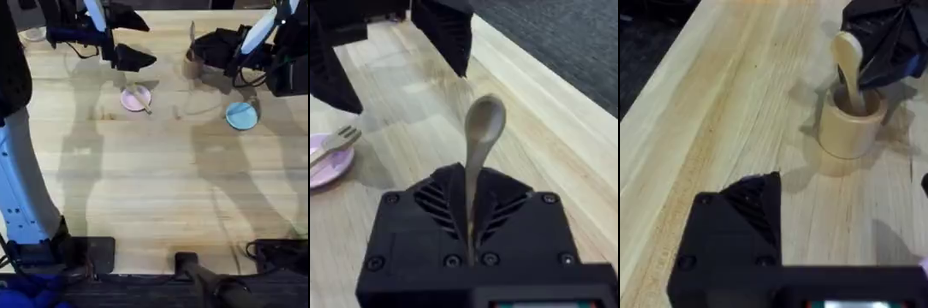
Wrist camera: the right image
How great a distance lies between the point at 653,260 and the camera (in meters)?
0.26

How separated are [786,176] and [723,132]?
88 mm

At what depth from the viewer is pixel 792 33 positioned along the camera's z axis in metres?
0.45

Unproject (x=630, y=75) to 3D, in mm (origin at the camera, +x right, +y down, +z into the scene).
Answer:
(-742, -405, 1638)

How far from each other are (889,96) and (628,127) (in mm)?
304

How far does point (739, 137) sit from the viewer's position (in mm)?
337

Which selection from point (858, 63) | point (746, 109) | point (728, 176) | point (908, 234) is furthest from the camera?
point (746, 109)

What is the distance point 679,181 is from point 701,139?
53 mm

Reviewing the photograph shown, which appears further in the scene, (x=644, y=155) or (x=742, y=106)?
(x=742, y=106)

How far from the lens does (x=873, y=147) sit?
331 mm

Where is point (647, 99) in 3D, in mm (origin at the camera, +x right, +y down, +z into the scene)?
(-148, -63, 369)

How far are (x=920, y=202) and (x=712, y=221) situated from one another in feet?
0.77

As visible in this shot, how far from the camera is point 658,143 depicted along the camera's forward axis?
13.02 inches

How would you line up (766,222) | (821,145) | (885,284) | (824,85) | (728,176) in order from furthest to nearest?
(824,85) > (821,145) > (728,176) > (766,222) > (885,284)

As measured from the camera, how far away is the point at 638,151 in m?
0.33

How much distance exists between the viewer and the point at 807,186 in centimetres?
30.2

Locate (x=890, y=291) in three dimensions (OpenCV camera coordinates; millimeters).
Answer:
(31, 37, 82)

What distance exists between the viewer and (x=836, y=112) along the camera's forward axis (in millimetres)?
283

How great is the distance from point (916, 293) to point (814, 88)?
1.063 ft

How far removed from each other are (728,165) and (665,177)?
6.1cm

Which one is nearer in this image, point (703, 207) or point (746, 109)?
point (703, 207)

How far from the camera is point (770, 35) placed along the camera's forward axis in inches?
17.58

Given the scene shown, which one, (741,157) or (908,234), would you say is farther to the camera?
(741,157)
